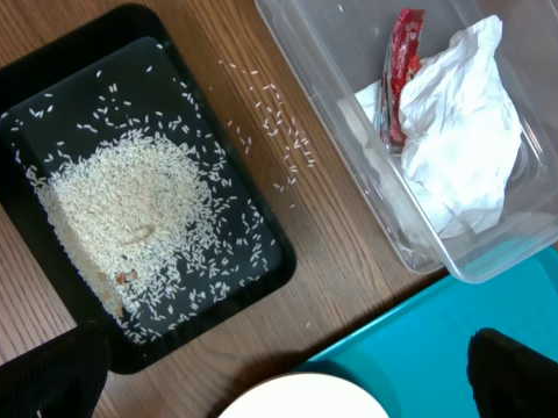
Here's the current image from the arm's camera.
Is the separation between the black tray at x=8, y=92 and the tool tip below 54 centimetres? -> Yes.
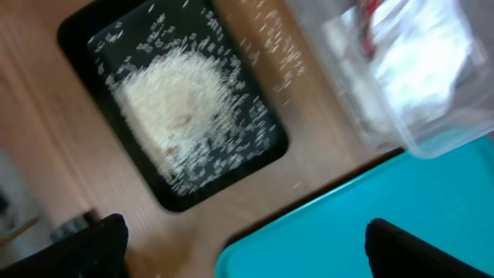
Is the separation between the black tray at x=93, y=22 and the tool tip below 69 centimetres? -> Yes.
